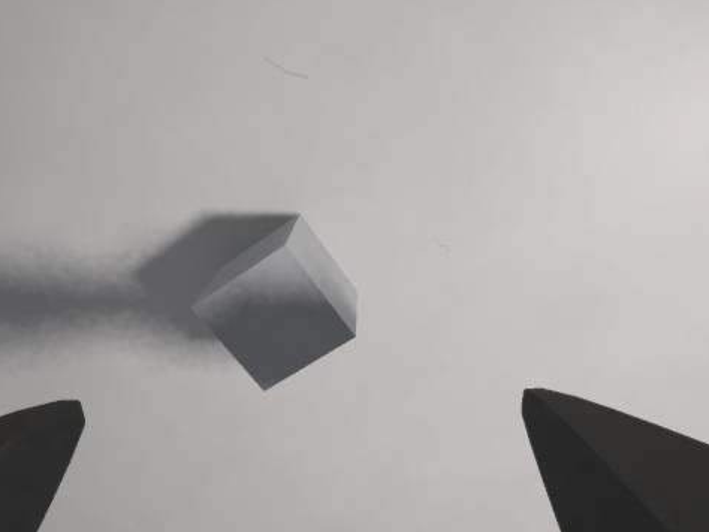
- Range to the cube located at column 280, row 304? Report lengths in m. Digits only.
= 0.141
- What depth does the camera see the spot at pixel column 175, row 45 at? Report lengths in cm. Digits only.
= 15.0
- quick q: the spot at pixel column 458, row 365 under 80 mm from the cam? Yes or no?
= No
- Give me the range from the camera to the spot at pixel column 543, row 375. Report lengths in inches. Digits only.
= 7.3
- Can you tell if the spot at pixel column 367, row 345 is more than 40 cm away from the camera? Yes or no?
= No
